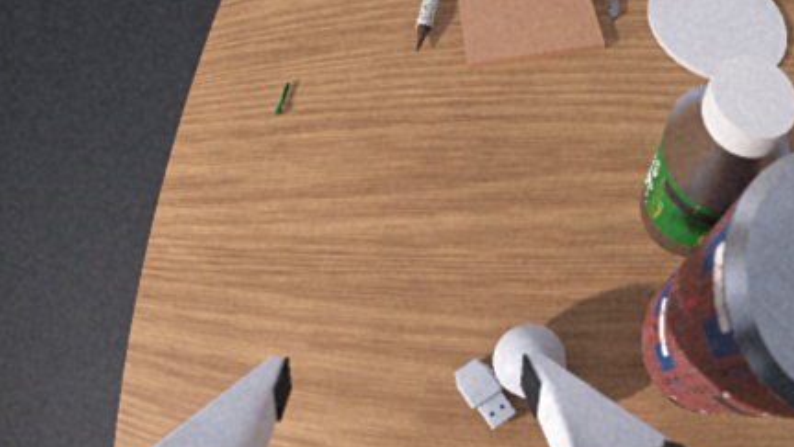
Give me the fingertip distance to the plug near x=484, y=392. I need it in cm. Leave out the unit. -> 8.1
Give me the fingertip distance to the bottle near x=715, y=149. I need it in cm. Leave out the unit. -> 11.7
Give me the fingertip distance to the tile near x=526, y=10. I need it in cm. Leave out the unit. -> 22.0
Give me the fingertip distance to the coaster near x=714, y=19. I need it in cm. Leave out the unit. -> 25.2
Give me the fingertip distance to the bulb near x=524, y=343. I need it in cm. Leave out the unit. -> 7.0
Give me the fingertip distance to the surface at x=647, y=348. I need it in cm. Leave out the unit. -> 10.8
